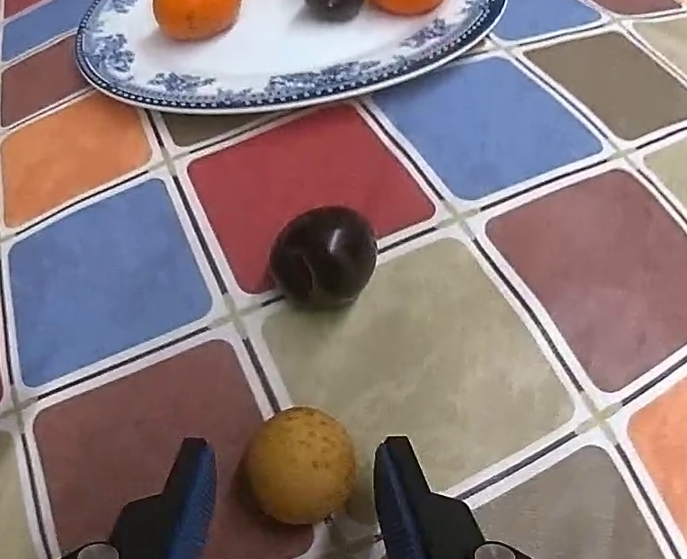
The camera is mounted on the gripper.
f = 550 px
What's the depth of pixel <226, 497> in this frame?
Roughly 13.3 cm.
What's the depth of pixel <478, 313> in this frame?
Roughly 15.8 cm.
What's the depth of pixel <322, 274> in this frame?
Roughly 14.5 cm.
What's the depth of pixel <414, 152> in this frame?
Roughly 19.4 cm.
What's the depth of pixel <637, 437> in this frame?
Roughly 13.4 cm.
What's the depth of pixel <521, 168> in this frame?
Roughly 18.7 cm.
